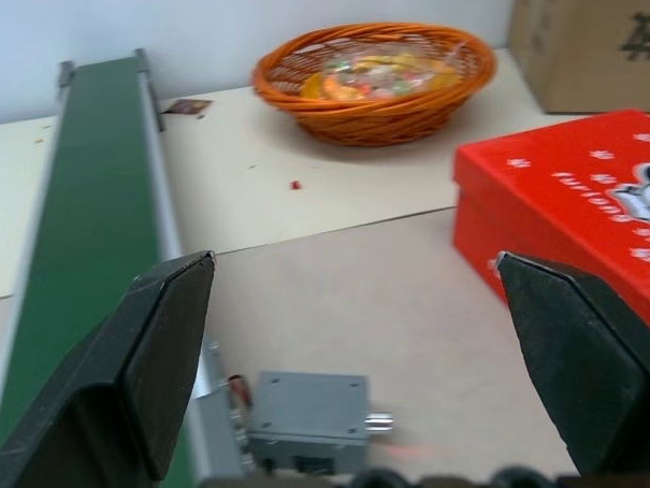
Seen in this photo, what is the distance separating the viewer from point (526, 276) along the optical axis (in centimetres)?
9.1

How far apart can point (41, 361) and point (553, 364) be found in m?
0.216

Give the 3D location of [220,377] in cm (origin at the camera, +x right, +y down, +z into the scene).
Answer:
(-4.6, 6.0, 18.8)

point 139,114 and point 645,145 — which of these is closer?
point 645,145

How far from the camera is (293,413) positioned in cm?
20.6

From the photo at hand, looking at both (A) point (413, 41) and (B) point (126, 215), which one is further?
(A) point (413, 41)

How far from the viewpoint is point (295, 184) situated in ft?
1.417

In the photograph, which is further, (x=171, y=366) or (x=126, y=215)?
(x=126, y=215)

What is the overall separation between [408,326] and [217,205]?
224mm

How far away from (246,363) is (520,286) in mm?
211

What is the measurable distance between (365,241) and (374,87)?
0.689 feet

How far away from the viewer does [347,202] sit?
1.319ft

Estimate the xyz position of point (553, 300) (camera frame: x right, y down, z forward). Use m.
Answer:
(0.044, 0.011, 0.081)

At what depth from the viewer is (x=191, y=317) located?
0.086m

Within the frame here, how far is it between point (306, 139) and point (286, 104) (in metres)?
0.076

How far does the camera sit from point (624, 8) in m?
0.434

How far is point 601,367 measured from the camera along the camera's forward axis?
0.068 metres

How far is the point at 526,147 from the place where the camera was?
296 millimetres

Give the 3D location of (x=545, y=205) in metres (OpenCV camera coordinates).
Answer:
(0.128, -0.022, 0.246)

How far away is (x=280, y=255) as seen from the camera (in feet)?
1.154

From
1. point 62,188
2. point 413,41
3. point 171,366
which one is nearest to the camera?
point 171,366

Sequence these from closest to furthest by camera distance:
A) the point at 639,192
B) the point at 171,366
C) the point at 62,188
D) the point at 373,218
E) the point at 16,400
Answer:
the point at 171,366, the point at 16,400, the point at 639,192, the point at 62,188, the point at 373,218

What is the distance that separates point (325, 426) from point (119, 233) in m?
0.177
